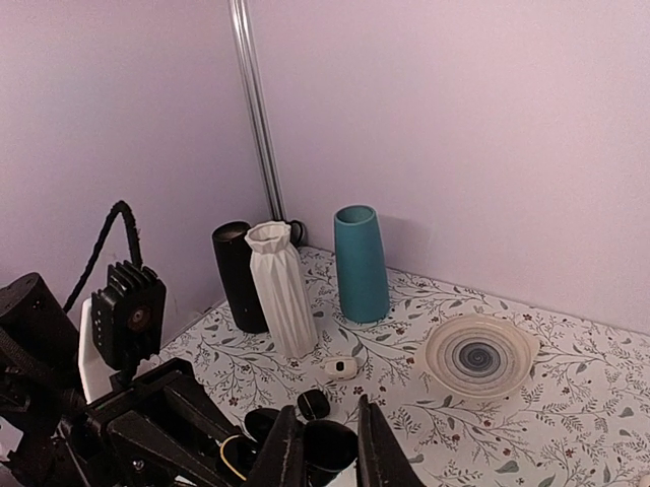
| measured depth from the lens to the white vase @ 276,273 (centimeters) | 50.8 |
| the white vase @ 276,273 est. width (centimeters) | 7.5 |
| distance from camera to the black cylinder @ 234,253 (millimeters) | 575 |
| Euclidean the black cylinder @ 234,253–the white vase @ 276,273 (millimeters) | 111 |
